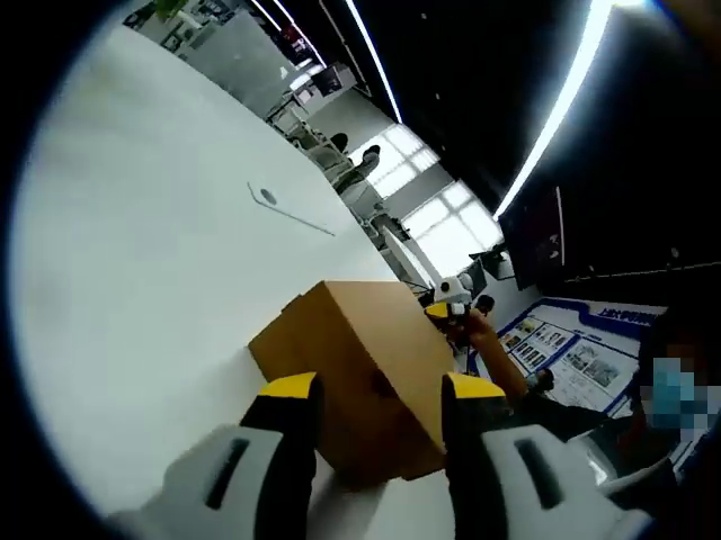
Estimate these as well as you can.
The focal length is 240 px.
Work out how far the surface at (466, 403) is from the camera's viewpoint. 7.9 centimeters.
What's the camera's distance to the surface at (326, 81)? 270.2 centimeters.
What's the depth of the surface at (254, 351) in this frame? 15.4 centimeters.
How far away does the surface at (264, 127) sit from the point where this was shot? 64.2 centimeters.
The surface at (411, 223) closer than 900 centimeters to the lens? Yes or no? Yes.
